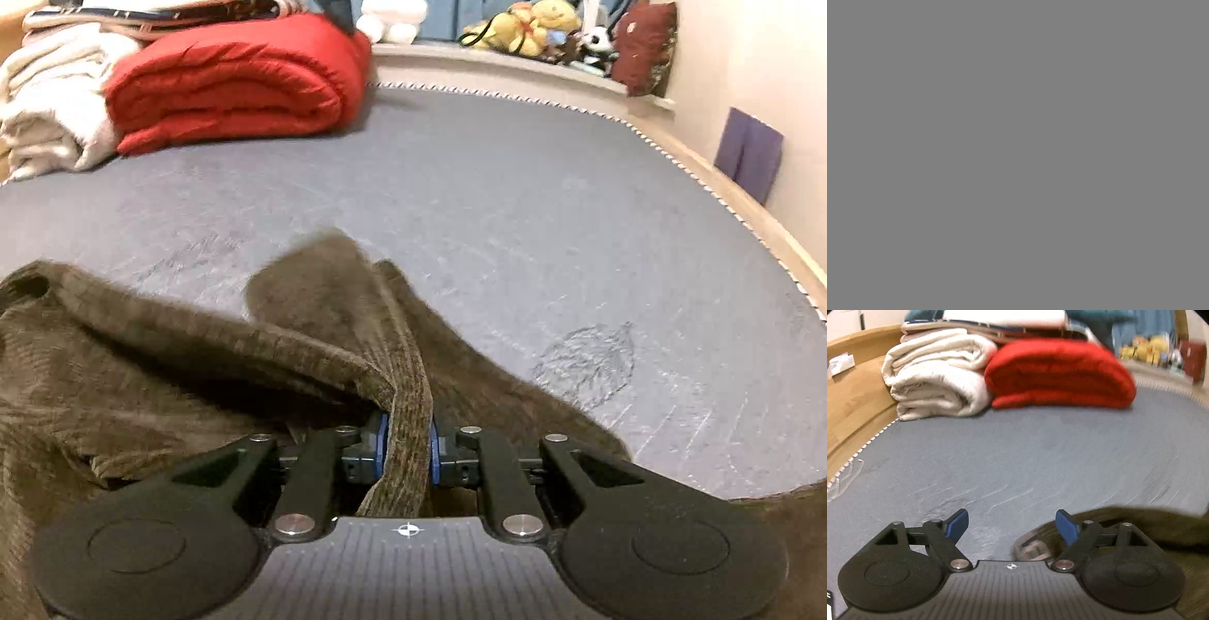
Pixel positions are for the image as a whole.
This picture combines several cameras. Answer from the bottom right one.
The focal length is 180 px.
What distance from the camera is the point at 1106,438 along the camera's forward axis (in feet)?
1.47

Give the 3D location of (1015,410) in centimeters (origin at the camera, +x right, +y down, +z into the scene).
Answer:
(0.6, -22.8, 66.4)

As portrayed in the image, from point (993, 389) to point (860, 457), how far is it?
24.49 inches

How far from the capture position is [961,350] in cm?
56.9

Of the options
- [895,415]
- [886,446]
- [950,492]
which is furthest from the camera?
[895,415]

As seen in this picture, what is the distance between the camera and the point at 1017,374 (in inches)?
21.72

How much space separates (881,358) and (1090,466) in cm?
102.6

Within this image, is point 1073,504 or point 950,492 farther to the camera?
point 950,492

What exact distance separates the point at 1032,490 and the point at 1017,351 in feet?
1.63

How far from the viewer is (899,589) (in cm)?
3.9

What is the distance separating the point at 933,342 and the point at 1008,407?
454mm

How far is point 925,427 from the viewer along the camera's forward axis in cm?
67.0

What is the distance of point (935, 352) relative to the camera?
0.58 meters

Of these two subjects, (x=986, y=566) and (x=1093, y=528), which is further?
(x=1093, y=528)

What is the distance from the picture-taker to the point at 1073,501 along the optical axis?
0.30 metres

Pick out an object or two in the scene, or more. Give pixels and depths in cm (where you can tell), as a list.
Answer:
- cream blanket [934, 374]: 58.1 cm
- folded red blanket [1058, 374]: 51.6 cm
- bed [1018, 452]: 43.9 cm
- pants [1171, 526]

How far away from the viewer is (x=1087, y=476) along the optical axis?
34.5cm

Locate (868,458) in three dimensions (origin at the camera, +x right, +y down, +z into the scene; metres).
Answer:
(-0.570, -0.043, 0.529)
